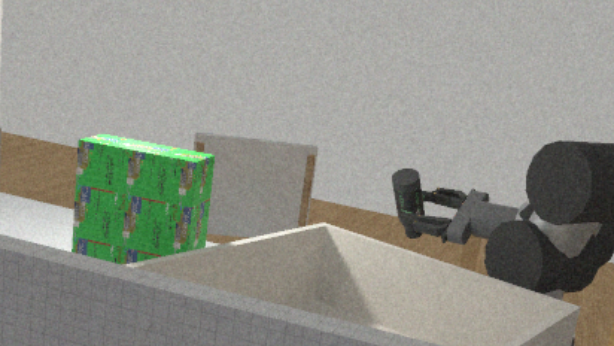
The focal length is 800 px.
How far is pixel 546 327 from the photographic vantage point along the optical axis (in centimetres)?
88.7

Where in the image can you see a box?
(139,199)

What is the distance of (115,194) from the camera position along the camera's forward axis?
1.03 meters

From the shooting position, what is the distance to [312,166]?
9.116 feet

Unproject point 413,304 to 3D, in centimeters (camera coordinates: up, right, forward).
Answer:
(-18.5, 15.0, 110.8)

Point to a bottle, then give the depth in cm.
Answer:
[409,197], 131.4 cm

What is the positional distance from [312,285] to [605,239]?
0.45 meters

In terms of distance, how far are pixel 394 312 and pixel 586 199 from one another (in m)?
0.31

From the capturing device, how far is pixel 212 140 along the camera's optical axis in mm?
2715

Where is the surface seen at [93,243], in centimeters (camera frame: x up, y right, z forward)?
(-9.3, -27.7, 104.5)

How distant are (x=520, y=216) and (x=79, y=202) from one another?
64.3 centimetres

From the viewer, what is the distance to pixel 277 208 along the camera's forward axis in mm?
2803

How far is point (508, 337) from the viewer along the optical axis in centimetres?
102.5

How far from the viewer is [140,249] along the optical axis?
1.03 metres

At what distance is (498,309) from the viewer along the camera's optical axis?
1.03 m
